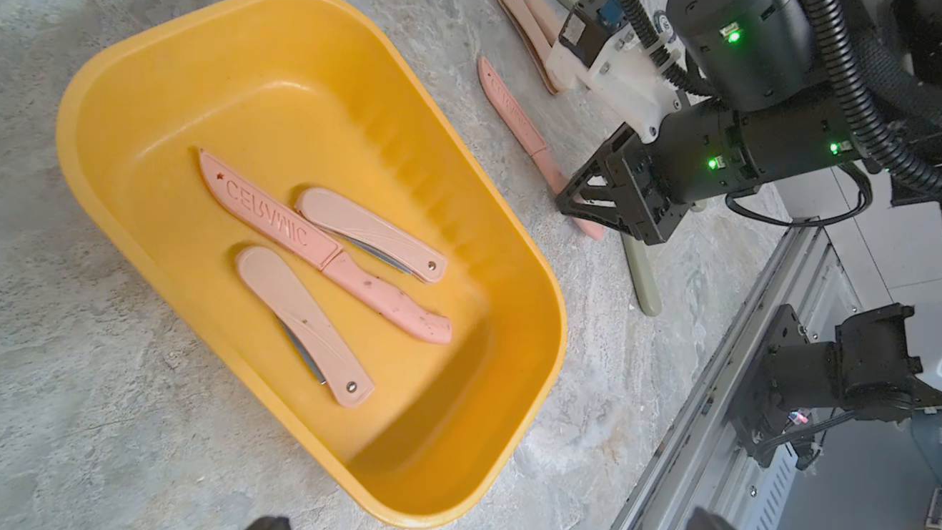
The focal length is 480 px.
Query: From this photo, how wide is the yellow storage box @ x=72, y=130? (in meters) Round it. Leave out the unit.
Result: 0.16
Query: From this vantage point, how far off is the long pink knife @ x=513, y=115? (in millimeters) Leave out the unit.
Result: 391
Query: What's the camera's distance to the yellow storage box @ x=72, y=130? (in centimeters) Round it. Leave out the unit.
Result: 17
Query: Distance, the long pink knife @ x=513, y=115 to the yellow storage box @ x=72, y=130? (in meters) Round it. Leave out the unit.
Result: 0.28
